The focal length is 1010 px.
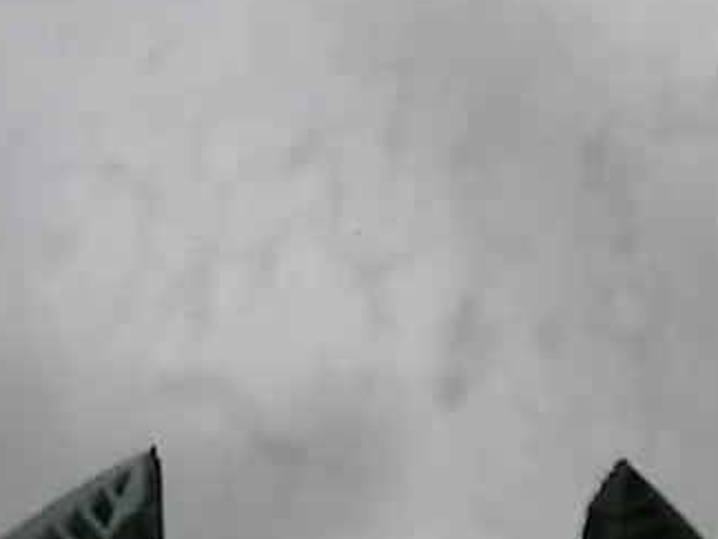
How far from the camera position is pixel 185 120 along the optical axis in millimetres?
176

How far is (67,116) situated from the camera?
17.6cm

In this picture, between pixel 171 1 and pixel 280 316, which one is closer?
pixel 280 316

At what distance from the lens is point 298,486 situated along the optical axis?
0.155m

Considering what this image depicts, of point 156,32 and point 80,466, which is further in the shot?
point 156,32

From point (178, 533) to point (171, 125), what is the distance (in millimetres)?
70

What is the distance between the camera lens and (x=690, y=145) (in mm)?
176

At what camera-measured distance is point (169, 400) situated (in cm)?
15.9

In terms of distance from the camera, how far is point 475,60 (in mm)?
181

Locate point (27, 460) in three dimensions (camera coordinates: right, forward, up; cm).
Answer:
(-5.2, 15.4, -3.0)

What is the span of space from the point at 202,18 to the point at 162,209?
3.8cm

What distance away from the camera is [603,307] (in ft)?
0.547

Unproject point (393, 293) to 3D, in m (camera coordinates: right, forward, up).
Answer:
(0.005, 0.166, -0.004)

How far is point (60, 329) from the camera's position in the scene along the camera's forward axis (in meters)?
0.162

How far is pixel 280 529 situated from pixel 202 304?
3.8 centimetres

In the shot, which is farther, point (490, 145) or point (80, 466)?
point (490, 145)

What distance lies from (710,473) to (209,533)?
0.244 ft

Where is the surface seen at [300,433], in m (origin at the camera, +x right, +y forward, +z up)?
(-0.009, 0.158, -0.026)

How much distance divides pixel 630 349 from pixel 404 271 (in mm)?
36

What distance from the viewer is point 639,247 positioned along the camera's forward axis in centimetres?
17.0

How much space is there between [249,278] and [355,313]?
0.018 meters
